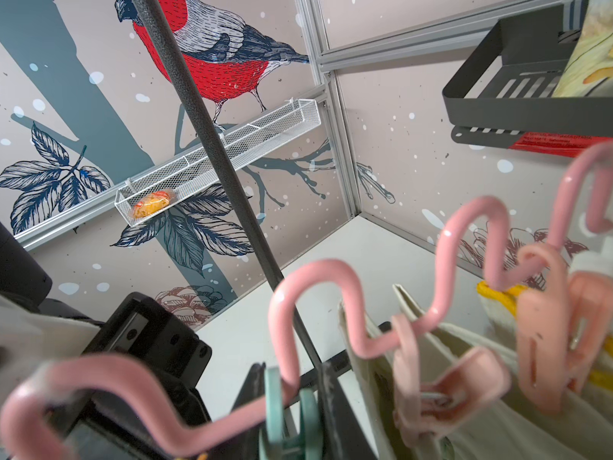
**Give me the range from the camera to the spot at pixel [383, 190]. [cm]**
74.3 cm

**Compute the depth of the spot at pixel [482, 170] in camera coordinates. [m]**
0.501 m

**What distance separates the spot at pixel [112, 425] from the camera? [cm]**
11.1 cm

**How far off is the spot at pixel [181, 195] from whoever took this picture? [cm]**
49.8 cm

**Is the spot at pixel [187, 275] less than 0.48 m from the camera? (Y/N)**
N

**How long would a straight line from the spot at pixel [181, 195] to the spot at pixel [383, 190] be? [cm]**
52.6 cm

